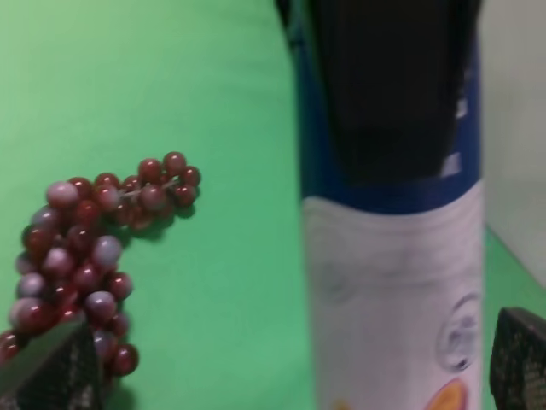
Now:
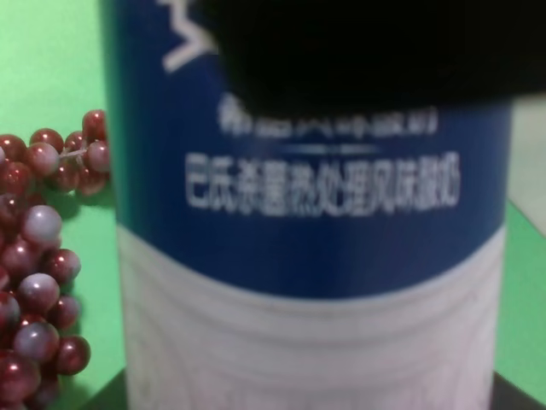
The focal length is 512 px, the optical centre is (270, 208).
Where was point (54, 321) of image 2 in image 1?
[111, 330]
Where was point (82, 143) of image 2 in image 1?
[136, 186]
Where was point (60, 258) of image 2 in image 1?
[118, 279]
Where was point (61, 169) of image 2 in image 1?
[120, 207]
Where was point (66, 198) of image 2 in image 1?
[121, 231]
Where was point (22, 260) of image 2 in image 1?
[88, 280]
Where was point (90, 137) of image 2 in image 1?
[143, 181]
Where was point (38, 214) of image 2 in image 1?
[104, 243]
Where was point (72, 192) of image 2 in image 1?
[126, 227]
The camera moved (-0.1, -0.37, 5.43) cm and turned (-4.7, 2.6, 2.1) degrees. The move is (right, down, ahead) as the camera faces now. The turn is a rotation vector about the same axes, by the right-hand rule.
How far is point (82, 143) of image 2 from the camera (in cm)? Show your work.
Match in image 1: (136, 186)
Lens distortion: small
Corrected for the turn = (136, 186) rotated by (4.7, -2.6, -2.1) degrees = (108, 149)
Parallax in x = 108 − 82 = 26 px
Pixels from centre = 108 − 270 = -162 px
Depth = (focal length × move right − pixels from centre × move ahead) ÷ parallax = (512 × (-0.1) − (-162) × 5.43) ÷ 26 = (-51.2 − (-879.66)) ÷ 26 = 828.46 ÷ 26 = 31.9 cm
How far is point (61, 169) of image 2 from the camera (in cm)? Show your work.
Match in image 1: (120, 207)
Lens distortion: small
Corrected for the turn = (120, 207) rotated by (4.7, -2.6, -2.1) degrees = (93, 171)
Parallax in x = 93 − 61 = 32 px
Pixels from centre = 93 − 270 = -177 px
Depth = (focal length × move right − pixels from centre × move ahead) ÷ parallax = (512 × (-0.1) − (-177) × 5.43) ÷ 32 = (-51.2 − (-961.11)) ÷ 32 = 909.91 ÷ 32 = 28.4 cm
